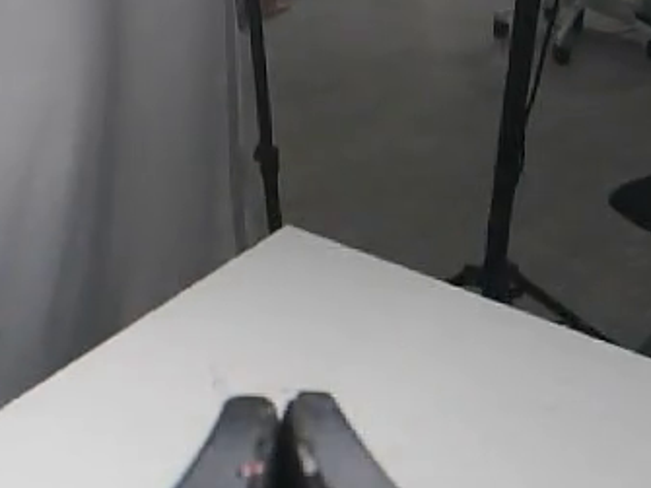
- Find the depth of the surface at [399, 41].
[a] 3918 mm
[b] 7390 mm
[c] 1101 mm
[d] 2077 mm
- [a]
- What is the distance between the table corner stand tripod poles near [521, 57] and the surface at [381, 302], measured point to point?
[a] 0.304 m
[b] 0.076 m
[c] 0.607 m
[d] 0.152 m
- [c]
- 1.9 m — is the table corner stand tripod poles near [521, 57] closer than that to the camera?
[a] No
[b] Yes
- [b]
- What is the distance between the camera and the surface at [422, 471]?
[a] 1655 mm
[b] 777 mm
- [b]
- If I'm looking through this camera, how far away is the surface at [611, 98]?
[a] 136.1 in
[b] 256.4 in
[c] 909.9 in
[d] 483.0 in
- [a]
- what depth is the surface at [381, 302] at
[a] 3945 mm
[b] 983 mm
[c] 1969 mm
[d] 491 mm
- [b]
